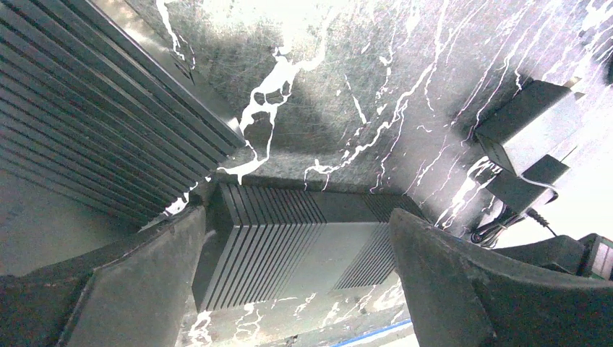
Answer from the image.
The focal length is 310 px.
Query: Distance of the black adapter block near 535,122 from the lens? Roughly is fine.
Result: approx. 18 centimetres
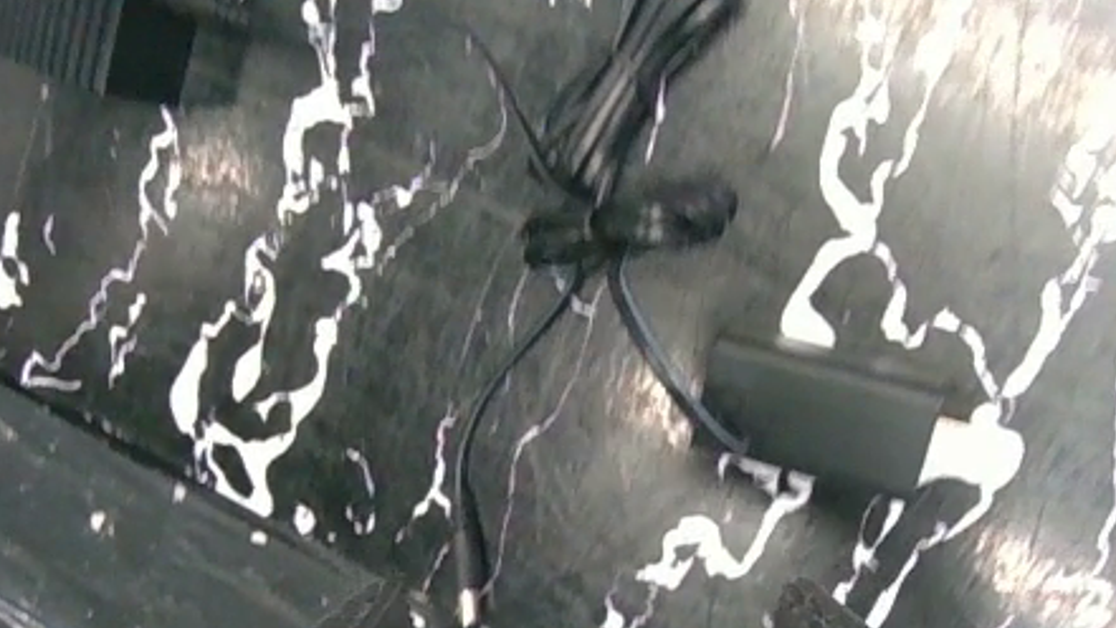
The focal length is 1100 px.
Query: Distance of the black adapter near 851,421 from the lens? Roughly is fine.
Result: approx. 26 centimetres
